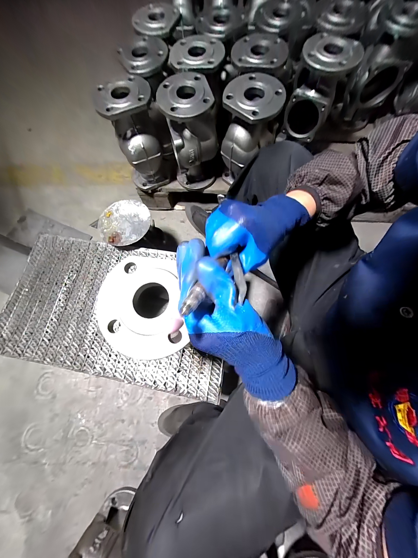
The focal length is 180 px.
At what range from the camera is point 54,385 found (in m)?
0.685

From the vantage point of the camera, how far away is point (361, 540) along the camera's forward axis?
0.154 m

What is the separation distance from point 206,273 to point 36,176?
1303mm

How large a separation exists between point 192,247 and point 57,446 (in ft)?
2.920

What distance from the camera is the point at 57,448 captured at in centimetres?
62.7

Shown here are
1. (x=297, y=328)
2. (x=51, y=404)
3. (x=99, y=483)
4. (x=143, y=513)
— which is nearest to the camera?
(x=143, y=513)

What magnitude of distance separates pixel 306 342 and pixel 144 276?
0.312 metres

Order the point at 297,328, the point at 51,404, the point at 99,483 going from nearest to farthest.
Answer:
the point at 297,328, the point at 99,483, the point at 51,404

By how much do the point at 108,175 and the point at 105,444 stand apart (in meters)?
1.157

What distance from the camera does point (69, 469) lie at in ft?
1.986

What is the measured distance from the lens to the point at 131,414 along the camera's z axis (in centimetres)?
64.8

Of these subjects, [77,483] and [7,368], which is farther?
[7,368]

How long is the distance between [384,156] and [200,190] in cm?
62.7

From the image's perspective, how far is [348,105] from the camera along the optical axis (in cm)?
71.3

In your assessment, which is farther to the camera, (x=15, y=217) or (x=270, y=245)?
(x=15, y=217)

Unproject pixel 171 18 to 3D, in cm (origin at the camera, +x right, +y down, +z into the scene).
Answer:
(-11.9, -83.6, 59.2)

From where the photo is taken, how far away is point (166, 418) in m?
0.604

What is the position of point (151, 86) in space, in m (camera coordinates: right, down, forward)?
(-0.190, -0.637, 0.610)

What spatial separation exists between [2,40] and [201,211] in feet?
3.415

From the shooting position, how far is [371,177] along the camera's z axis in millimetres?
249

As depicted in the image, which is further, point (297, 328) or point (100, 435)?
point (100, 435)

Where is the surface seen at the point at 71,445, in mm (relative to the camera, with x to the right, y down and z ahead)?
(-468, 567, 627)

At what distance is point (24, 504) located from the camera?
1.914 feet
